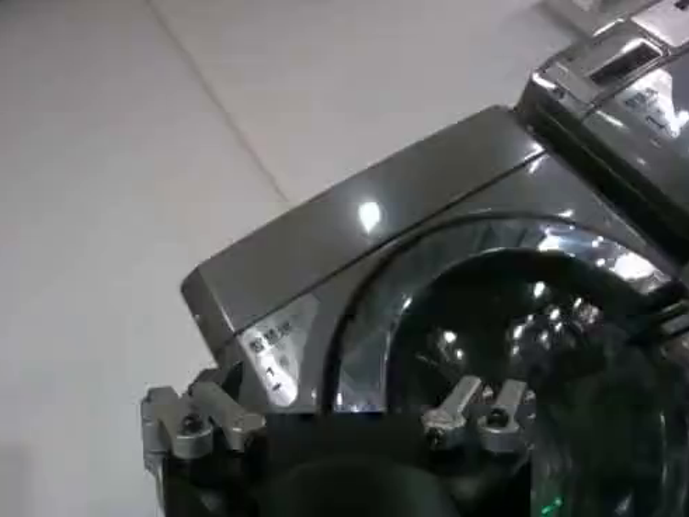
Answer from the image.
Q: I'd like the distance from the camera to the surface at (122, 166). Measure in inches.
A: ~71.2 in
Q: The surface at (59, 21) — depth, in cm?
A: ~220.3 cm
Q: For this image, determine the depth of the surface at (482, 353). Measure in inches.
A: ~27.6 in
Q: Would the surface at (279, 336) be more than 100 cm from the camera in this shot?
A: no
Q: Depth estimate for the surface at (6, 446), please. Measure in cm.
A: ~134.2 cm
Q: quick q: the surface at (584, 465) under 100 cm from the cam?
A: yes
